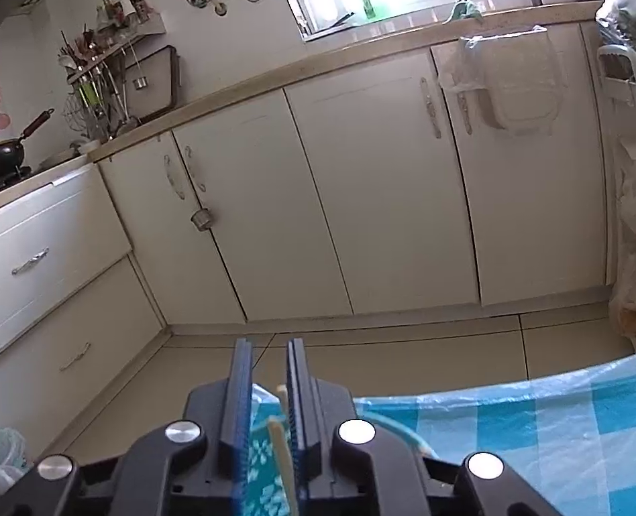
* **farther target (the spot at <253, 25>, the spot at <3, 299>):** spot at <253, 25>
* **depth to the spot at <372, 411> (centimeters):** 37.5
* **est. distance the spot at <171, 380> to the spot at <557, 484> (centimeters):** 124.5
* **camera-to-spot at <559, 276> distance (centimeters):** 94.8
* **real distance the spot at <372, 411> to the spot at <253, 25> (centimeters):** 146.9
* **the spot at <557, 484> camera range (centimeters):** 24.2
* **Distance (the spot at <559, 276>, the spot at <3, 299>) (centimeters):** 145.8
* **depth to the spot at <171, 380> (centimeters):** 126.6
